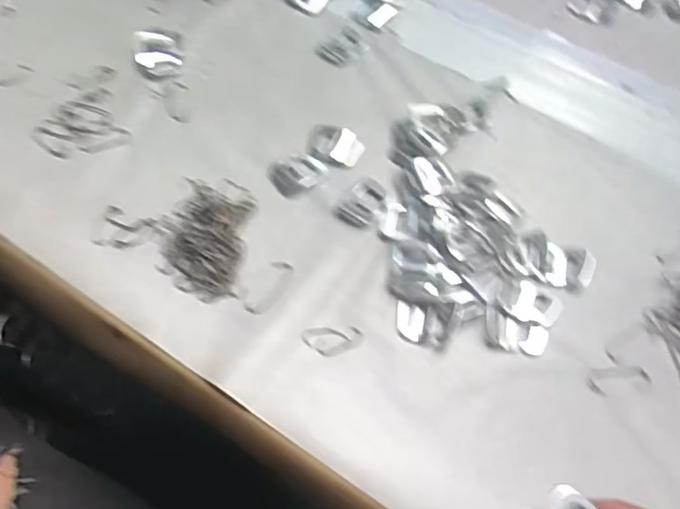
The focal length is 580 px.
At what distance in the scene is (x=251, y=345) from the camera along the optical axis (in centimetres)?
43.0

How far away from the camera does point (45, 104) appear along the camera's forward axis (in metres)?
0.537

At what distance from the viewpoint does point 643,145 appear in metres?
0.532

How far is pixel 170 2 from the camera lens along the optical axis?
23.76 inches

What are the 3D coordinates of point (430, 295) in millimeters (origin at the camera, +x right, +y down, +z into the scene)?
(70, 31, 450)

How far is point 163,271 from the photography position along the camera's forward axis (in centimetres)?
45.9

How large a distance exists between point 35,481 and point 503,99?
0.563m

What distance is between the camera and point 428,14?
0.609m

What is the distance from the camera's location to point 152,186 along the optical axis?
0.497 metres

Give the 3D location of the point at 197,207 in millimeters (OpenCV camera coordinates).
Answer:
(-119, -39, 487)

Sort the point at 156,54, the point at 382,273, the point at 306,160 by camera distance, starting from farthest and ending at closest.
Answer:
the point at 156,54 → the point at 306,160 → the point at 382,273

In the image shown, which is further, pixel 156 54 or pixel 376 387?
pixel 156 54

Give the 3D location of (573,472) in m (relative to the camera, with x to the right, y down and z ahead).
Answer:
(0.156, 0.146, 0.392)

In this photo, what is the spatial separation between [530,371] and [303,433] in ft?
0.560

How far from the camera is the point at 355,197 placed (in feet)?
1.614

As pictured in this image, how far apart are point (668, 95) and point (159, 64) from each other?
0.491 metres

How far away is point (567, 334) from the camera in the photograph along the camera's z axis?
1.435 ft

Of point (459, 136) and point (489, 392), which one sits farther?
point (459, 136)

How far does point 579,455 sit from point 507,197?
8.43 inches

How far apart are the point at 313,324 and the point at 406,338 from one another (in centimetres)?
7.0

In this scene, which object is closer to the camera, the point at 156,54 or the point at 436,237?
the point at 436,237

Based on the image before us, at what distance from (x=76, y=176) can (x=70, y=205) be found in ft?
0.101

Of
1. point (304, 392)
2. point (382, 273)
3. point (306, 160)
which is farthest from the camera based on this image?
point (306, 160)
